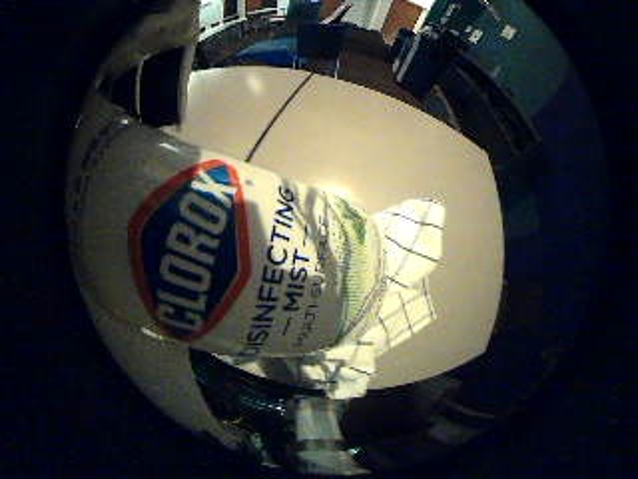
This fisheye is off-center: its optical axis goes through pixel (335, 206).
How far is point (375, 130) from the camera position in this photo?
1.260ft

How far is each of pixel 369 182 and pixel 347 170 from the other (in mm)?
54

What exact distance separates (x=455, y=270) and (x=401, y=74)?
9.285ft

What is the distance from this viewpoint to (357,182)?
1.032 ft

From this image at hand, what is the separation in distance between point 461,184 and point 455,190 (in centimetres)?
4.9

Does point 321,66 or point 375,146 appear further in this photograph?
point 321,66

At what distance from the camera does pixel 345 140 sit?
1.151 ft

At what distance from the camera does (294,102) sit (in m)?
0.375

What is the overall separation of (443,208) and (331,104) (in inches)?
15.81

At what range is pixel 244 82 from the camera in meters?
0.386

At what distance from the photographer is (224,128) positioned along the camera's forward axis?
0.305 m

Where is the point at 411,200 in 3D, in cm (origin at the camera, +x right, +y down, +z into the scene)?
(14.8, -0.4, 28.5)

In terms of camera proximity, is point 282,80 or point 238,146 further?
point 282,80

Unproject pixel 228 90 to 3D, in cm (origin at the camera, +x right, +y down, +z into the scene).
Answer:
(-38.9, -39.4, 36.3)

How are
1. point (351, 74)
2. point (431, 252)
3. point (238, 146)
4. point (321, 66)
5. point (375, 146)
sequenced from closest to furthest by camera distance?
point (431, 252)
point (238, 146)
point (375, 146)
point (321, 66)
point (351, 74)

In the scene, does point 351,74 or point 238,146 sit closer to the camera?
point 238,146

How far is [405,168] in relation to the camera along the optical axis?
354mm

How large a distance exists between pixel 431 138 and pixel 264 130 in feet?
1.655

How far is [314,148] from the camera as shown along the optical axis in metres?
0.327

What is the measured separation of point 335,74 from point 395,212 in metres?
1.792

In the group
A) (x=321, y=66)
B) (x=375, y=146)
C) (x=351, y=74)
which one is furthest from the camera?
(x=351, y=74)

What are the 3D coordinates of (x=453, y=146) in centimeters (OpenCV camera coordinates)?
(42.0, -20.5, 44.1)

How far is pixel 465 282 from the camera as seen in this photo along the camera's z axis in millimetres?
274
